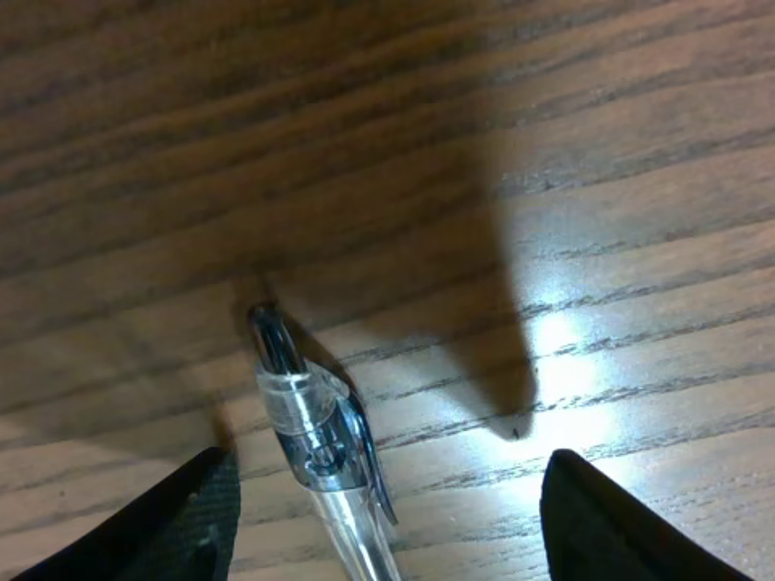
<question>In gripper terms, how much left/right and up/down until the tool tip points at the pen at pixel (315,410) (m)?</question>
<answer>left by 0.011 m, up by 0.016 m</answer>
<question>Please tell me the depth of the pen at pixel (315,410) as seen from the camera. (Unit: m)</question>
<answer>about 0.087 m</answer>
